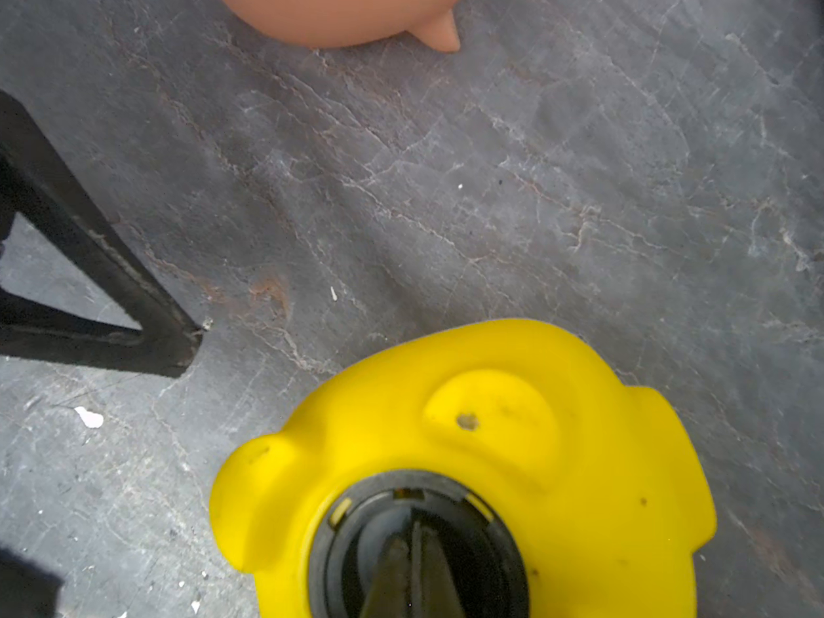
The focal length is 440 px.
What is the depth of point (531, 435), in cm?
8.8
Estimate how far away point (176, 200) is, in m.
0.185
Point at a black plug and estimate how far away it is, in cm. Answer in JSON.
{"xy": [331, 563], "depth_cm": 9.3}
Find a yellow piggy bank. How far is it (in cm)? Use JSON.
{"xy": [596, 455], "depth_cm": 9.0}
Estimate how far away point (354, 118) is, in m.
0.196
